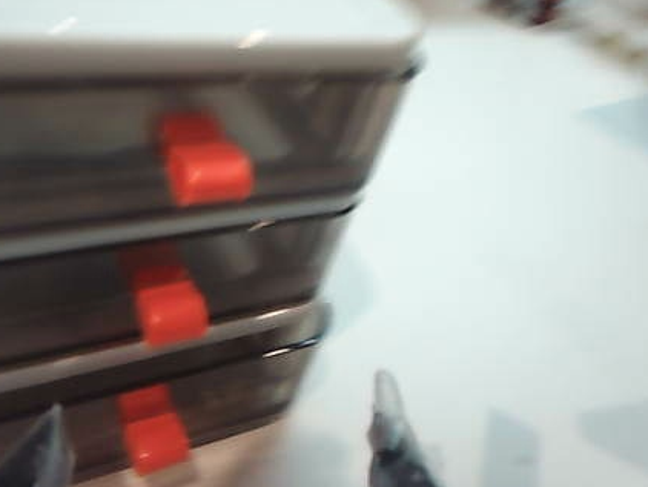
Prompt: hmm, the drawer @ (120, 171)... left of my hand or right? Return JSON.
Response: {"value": "left"}

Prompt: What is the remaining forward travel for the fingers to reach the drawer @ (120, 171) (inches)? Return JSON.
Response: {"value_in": 3.1}

